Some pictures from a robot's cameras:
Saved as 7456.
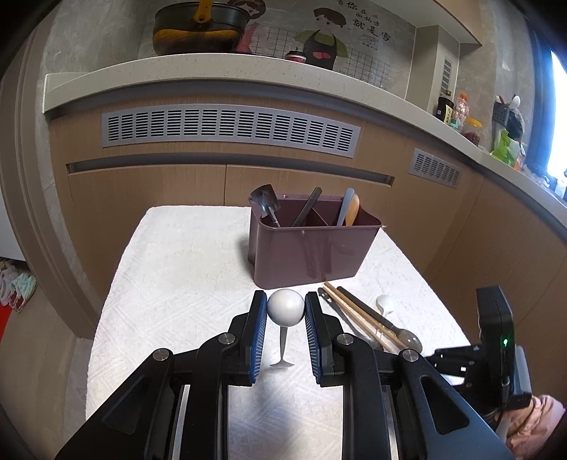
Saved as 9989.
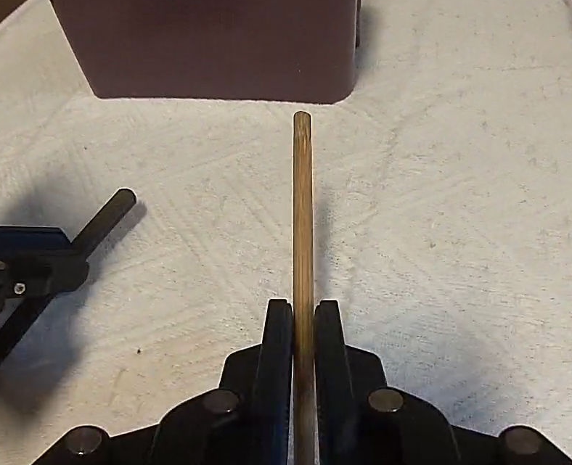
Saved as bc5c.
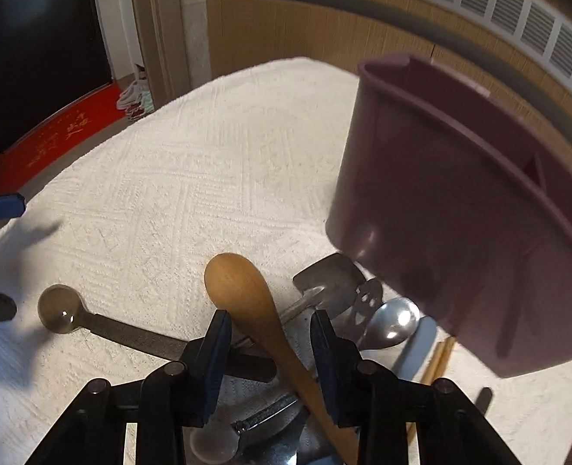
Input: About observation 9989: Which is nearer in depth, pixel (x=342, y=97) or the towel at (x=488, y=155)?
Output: The towel at (x=488, y=155) is closest.
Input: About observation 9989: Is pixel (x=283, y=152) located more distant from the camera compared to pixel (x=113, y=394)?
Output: Yes.
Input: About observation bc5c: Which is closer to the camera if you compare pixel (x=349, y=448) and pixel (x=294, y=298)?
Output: pixel (x=349, y=448)
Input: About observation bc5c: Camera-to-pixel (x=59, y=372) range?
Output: Looks like 0.111 metres.
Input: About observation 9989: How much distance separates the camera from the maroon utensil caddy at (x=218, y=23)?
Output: Roughly 0.211 metres.
